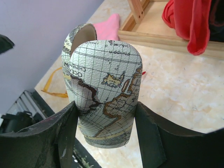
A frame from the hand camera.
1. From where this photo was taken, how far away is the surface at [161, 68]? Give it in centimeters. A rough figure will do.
roughly 43 cm
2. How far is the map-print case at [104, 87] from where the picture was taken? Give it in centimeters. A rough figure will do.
roughly 11 cm
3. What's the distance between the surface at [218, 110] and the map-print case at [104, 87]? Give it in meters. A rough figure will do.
roughly 0.33 m
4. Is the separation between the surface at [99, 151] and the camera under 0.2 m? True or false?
false
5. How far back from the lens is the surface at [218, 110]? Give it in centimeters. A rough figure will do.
roughly 31 cm
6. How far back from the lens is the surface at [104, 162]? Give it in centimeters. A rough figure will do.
roughly 38 cm
